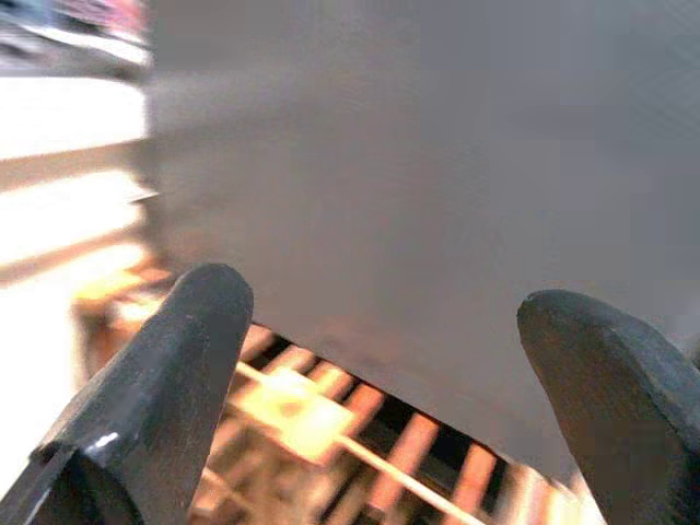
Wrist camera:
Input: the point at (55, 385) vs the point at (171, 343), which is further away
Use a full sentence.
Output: Of the two, the point at (55, 385) and the point at (171, 343), the farther is the point at (55, 385).
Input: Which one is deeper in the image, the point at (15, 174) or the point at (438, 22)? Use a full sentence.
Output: Depth comparison of the point at (438, 22) and the point at (15, 174): the farther is the point at (15, 174).
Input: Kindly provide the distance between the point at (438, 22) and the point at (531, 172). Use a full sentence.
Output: The actual distance between the point at (438, 22) and the point at (531, 172) is close to 3.5 inches.
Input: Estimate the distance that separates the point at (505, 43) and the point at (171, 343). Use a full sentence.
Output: The distance of the point at (505, 43) from the point at (171, 343) is about 8.3 inches.
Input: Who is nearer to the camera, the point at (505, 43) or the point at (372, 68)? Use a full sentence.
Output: Depth-wise, of the point at (505, 43) and the point at (372, 68), the nearer is the point at (505, 43).
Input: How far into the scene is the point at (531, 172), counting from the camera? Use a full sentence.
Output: Along the camera's viewing axis, the point at (531, 172) is 9.0 inches out.
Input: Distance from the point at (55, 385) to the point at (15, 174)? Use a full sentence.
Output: The Euclidean distance from the point at (15, 174) to the point at (55, 385) measures 8.4 inches.
